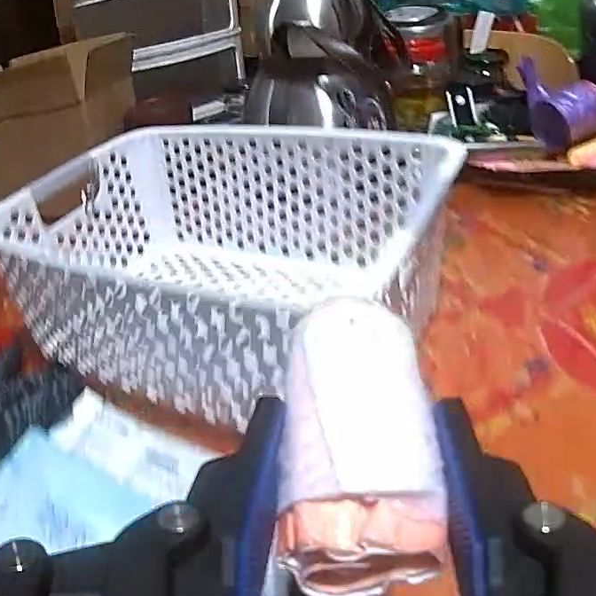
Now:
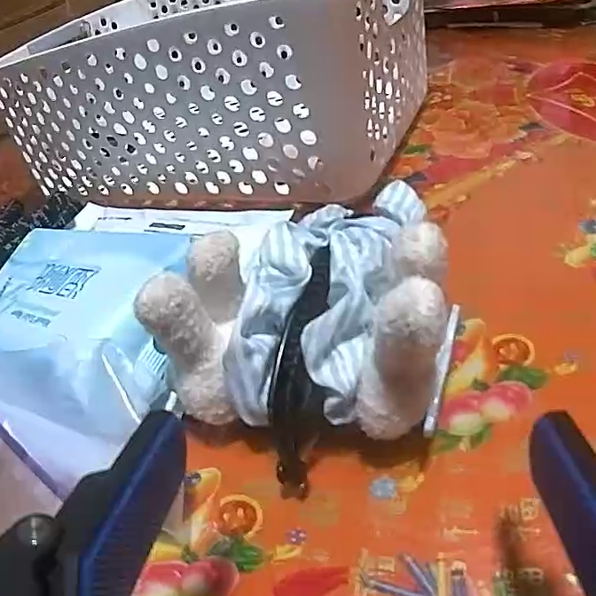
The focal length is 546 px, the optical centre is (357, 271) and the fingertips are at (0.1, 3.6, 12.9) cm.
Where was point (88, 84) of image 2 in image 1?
[88, 301]
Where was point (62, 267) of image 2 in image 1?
[61, 513]
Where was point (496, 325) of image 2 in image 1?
out of view
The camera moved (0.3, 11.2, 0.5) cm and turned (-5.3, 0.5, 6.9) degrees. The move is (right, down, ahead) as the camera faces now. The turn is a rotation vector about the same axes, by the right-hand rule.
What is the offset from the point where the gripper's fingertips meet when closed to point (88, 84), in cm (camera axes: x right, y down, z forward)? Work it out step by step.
In image 1: (88, 301)
Lens distortion: too large to triangulate
Depth: about 26.2 cm
Right of the camera: about -14.8 cm
Down from the camera: about -10.3 cm
From the fingertips = (right, down, depth) - fingertips = (-14.8, -10.3, 26.2) - (0.1, 3.6, 12.9) = (-14.9, -13.9, 13.3) cm
If I closed now, would that point be between the fingertips? no
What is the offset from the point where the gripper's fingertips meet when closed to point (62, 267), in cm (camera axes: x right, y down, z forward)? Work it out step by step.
In image 1: (61, 513)
Lens distortion: too large to triangulate
Depth: about 21.6 cm
Right of the camera: about -13.0 cm
Down from the camera: about -0.2 cm
From the fingertips = (right, down, depth) - fingertips = (-13.0, -0.2, 21.6) - (0.1, 3.6, 12.9) = (-13.1, -3.8, 8.7) cm
If I closed now, would that point be between the fingertips? no
